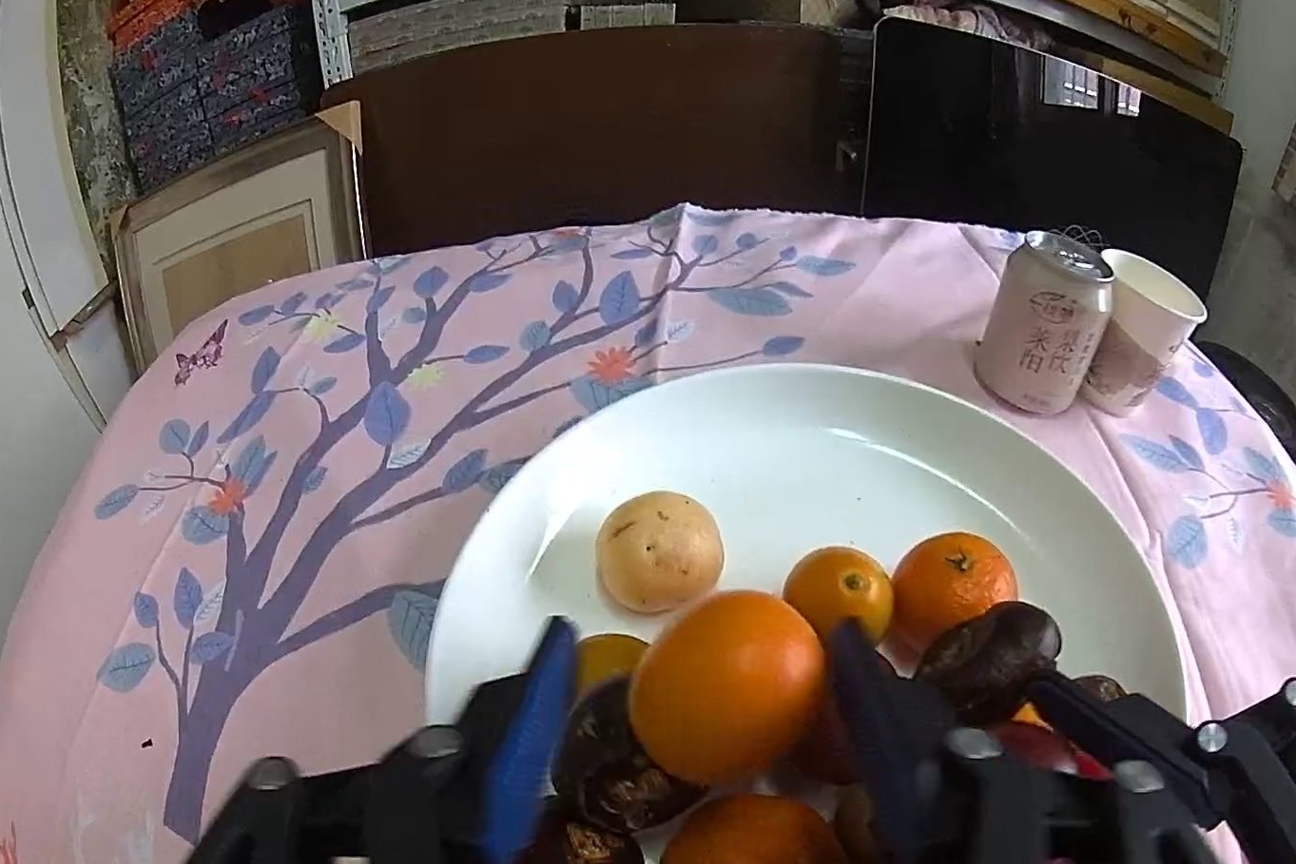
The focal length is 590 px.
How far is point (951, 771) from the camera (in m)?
0.071
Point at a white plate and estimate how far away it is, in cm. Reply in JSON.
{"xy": [798, 458], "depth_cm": 24.7}
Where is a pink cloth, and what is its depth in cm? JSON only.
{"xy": [243, 566], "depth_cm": 21.2}
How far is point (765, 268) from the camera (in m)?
0.378
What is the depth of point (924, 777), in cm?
7.1
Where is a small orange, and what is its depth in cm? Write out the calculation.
Position in the image: (835, 583)
Edges: (782, 592), (892, 596)
Size in the image = √((892 - 782)² + (596 - 592)²) = 110 px
Actual size ≈ 3.4 cm
Distance from the camera = focal length × actual size / size in the image = 590 × 3.4 / 110 = 18.2 cm
